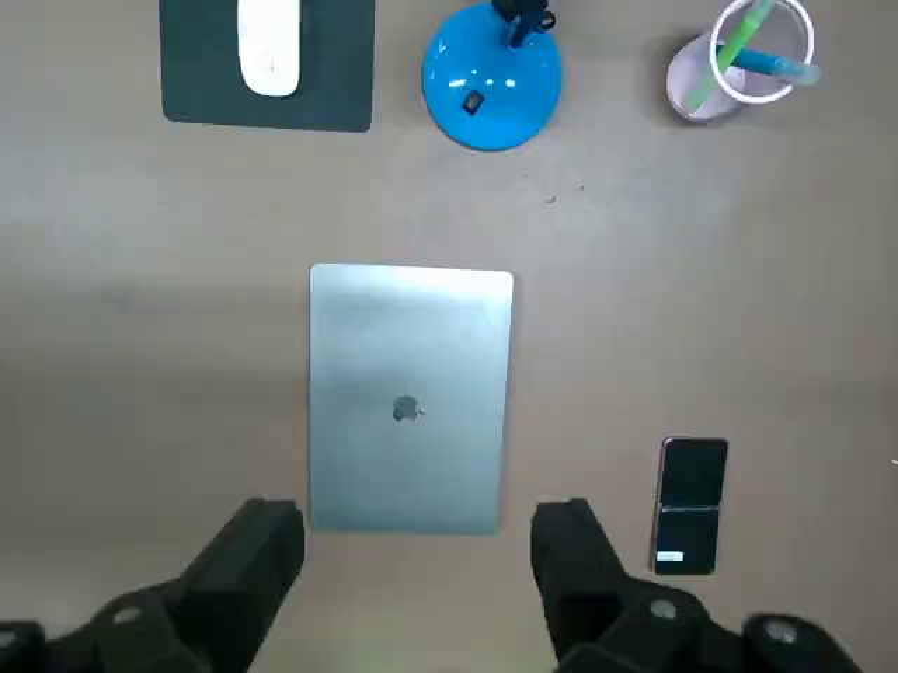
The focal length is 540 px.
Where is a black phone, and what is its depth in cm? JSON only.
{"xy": [693, 502], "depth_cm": 62.5}
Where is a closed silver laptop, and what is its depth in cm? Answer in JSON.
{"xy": [410, 398], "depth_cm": 59.7}
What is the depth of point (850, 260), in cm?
58.5
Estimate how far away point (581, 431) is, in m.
0.610
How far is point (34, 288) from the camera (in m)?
0.566
